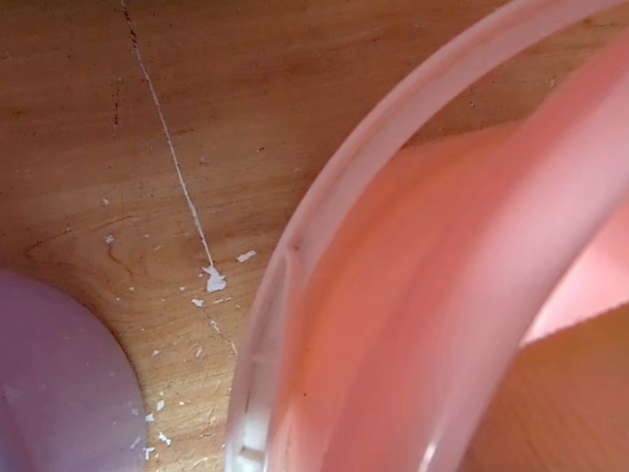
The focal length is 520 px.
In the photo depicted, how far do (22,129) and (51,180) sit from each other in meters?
0.03

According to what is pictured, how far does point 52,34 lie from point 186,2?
0.231 ft

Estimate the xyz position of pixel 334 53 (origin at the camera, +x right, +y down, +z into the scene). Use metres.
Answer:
(0.012, -0.093, 0.301)

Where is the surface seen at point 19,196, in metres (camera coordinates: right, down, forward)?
(-0.150, -0.017, 0.279)

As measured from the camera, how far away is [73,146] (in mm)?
284

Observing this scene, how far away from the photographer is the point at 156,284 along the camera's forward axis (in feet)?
0.92

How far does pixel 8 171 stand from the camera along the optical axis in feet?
0.92

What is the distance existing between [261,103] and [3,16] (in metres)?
0.14

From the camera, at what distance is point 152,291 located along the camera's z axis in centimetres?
27.8

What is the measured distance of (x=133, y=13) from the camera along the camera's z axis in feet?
0.96

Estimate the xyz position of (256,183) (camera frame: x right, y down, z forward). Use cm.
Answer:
(-3.1, -2.5, 28.9)

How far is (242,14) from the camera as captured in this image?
0.980 feet

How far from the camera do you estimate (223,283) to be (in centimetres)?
28.2

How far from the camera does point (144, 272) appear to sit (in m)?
0.28

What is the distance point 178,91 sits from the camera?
29.1cm

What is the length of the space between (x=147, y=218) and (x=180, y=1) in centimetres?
11.0
